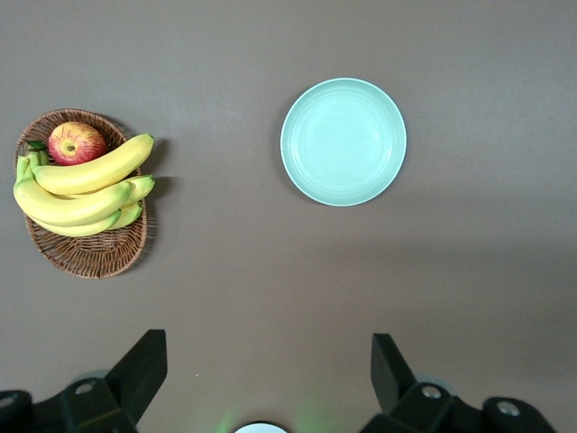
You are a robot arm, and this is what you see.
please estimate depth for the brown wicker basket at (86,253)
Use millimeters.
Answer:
around 607 millimeters
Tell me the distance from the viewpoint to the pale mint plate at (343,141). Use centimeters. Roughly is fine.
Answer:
around 57 centimeters
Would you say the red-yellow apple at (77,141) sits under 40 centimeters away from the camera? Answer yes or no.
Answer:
no
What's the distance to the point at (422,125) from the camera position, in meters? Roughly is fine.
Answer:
around 0.57 meters
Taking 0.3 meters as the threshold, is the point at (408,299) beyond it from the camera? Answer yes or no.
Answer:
yes
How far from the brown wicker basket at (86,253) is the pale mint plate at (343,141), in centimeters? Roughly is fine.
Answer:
around 48 centimeters
